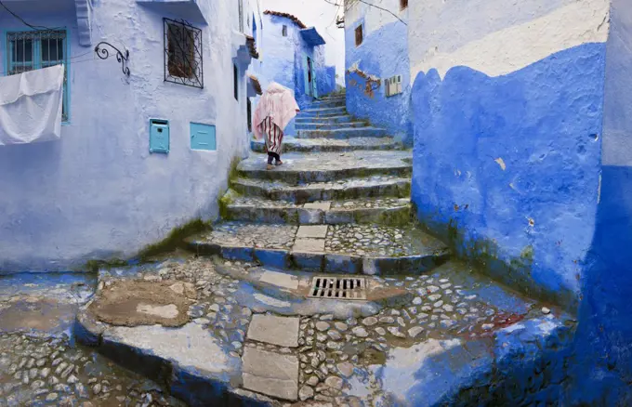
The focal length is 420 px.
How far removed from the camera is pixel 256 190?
650 cm

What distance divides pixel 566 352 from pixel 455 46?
3135 millimetres

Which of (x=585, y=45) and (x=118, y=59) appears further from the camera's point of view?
(x=118, y=59)

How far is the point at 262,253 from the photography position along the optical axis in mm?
4863

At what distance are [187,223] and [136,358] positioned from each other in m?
2.25

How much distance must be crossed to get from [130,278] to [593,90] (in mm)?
4545

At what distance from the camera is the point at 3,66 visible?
15.2 ft

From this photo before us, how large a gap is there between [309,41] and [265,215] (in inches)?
565

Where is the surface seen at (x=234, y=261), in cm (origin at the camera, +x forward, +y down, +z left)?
(493, 68, 95)

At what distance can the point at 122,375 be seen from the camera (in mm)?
3314

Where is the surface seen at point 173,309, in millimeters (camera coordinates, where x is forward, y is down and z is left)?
(3883, 976, 1308)

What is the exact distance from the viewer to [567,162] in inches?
127

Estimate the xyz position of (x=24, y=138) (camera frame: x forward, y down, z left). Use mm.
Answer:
(4426, -675, 3045)

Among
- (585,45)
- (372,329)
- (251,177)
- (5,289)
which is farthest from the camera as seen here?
(251,177)

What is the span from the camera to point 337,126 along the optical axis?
12.0 meters

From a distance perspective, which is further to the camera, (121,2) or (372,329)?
(121,2)

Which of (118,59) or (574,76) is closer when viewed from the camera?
(574,76)

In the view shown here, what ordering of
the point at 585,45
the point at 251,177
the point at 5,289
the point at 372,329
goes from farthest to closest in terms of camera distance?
the point at 251,177 > the point at 5,289 > the point at 372,329 > the point at 585,45

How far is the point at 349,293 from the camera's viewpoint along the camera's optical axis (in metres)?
4.22

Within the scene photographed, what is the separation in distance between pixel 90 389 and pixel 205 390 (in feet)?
2.96

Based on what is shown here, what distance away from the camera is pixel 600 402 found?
10.5 ft

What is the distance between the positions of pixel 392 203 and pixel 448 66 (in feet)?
6.43

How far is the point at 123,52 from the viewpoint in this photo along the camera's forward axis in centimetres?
476
